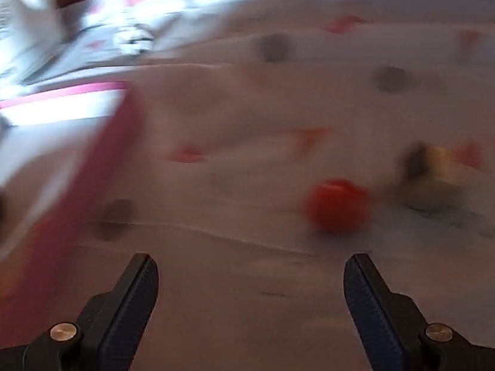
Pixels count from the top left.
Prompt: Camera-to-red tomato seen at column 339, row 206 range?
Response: about 170 mm

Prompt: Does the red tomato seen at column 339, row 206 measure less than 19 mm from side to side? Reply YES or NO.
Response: NO

